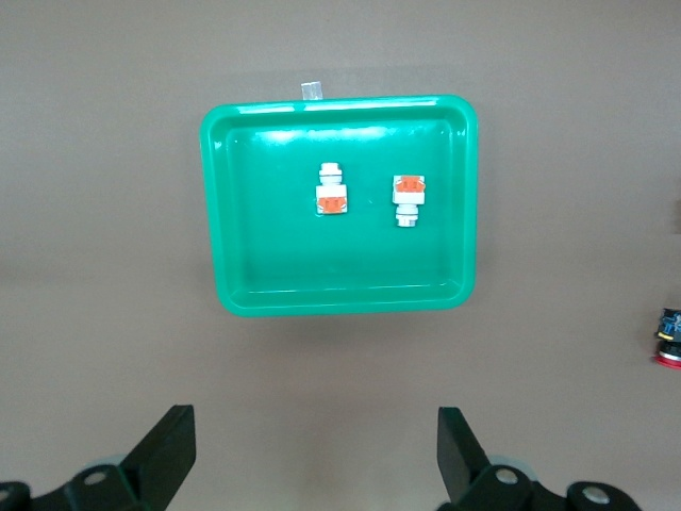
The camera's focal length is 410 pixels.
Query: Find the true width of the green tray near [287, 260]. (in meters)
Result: 0.328 meters
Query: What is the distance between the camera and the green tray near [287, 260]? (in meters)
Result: 0.551 meters
